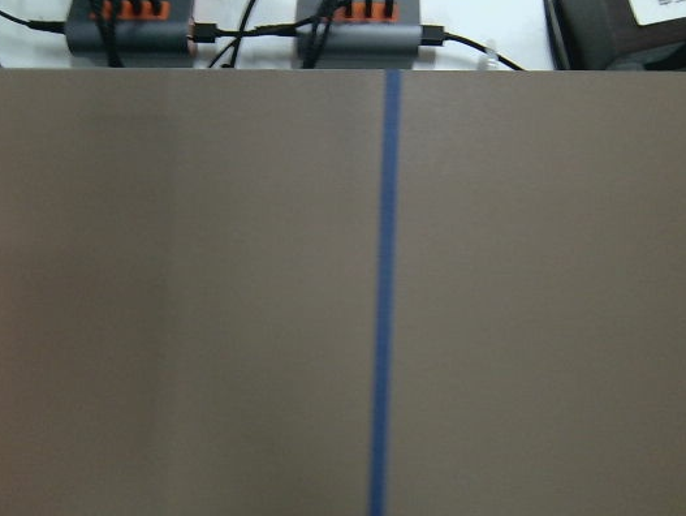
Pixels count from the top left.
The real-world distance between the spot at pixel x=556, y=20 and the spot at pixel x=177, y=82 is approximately 31.0cm.
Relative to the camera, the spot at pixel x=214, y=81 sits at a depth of 37.6cm.
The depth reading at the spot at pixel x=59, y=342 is 35.8cm.
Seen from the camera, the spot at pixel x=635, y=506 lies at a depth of 35.8cm.
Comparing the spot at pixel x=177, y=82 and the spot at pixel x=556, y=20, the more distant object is the spot at pixel x=556, y=20.
